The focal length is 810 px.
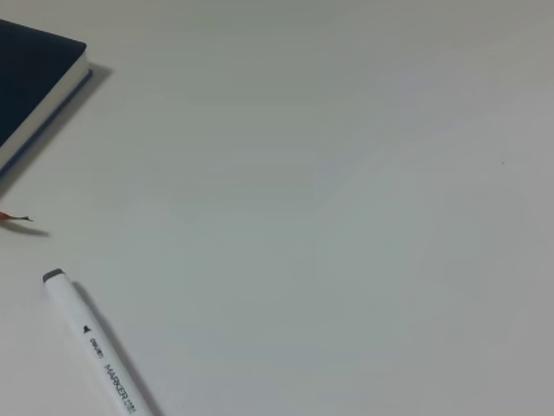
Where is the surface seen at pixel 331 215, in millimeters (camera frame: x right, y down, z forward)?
(32, 4, 474)

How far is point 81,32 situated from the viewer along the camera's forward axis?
0.58 meters

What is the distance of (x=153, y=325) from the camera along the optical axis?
1.391 ft

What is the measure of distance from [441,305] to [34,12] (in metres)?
0.37

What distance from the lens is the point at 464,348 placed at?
0.42m

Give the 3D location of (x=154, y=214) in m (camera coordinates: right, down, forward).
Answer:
(-0.071, 0.003, 0.475)

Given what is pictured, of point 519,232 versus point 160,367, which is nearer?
point 160,367

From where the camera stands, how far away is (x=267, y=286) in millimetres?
441

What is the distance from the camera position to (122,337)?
41.9 cm

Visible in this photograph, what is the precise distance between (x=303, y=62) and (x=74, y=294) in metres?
0.24

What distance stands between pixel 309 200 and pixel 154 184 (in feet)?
0.31

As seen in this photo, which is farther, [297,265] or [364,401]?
[297,265]

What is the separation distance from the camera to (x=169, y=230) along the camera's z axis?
467 mm

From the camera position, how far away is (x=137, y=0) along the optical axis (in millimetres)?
610

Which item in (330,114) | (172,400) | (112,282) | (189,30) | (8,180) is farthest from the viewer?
(189,30)

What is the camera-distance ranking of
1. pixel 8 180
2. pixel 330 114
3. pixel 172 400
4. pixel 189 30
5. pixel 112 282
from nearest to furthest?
pixel 172 400, pixel 112 282, pixel 8 180, pixel 330 114, pixel 189 30

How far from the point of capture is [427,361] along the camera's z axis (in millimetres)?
412

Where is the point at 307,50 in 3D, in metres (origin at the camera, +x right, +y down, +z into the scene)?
(0.021, -0.109, 0.573)

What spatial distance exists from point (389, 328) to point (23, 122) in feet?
0.83

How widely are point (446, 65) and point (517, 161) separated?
9.5cm

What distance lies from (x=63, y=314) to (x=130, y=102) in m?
0.18

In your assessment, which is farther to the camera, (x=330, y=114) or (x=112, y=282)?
(x=330, y=114)

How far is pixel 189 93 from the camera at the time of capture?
21.41 inches
